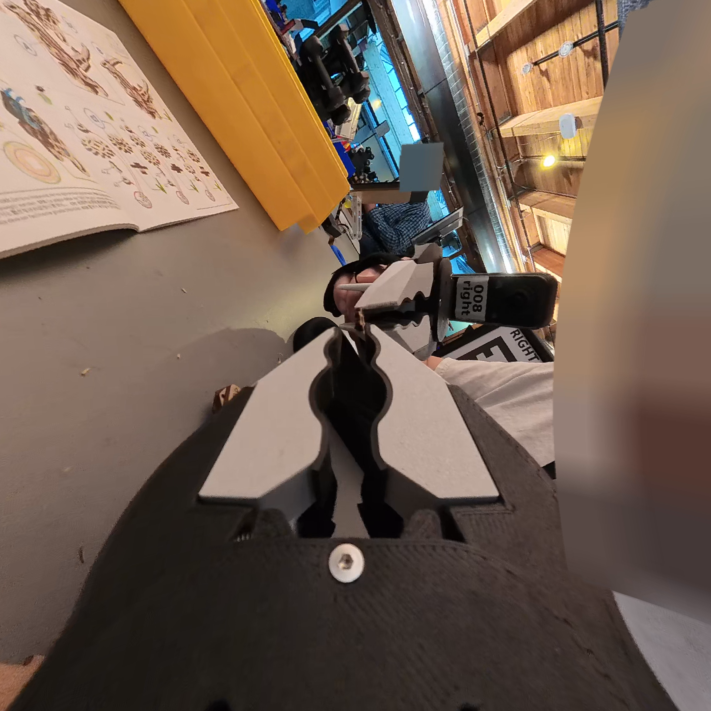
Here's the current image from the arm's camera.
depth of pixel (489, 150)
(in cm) Approx. 487.1 centimetres.
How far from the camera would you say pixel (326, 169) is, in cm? Approx. 32.9 centimetres.
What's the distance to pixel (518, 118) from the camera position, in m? Approx. 4.307 metres.
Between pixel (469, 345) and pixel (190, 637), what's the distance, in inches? Approx. 32.3 inches.
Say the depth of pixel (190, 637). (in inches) Approx. 1.7 inches.
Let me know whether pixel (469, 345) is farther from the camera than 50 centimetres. Yes.
